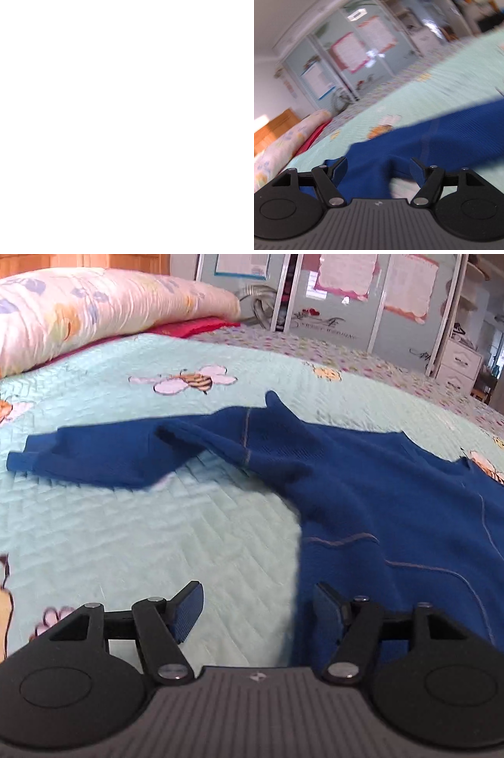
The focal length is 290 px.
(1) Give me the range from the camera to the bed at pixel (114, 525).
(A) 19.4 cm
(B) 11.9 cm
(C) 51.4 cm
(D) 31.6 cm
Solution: (A) 19.4 cm
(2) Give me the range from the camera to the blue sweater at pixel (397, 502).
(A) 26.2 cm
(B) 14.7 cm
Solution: (A) 26.2 cm
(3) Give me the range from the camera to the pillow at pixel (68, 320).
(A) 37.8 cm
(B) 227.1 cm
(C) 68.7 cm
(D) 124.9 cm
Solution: (A) 37.8 cm
